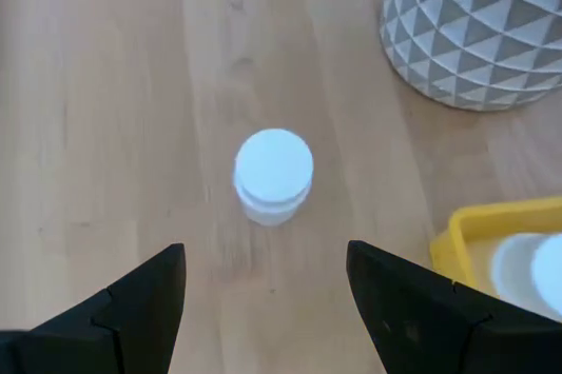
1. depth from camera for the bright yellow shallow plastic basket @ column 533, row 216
Maybe 162 mm.
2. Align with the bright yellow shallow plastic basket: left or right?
For the bright yellow shallow plastic basket, it's right.
